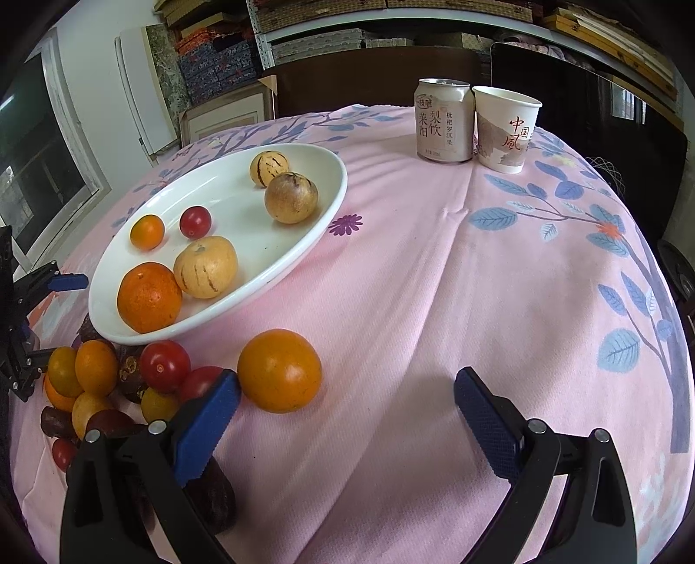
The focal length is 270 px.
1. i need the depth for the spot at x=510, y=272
about 0.140 meters
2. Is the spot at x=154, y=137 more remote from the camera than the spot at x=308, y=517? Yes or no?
yes
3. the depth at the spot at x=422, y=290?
about 0.147 meters
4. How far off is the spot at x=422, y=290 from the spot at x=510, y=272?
about 0.057 meters
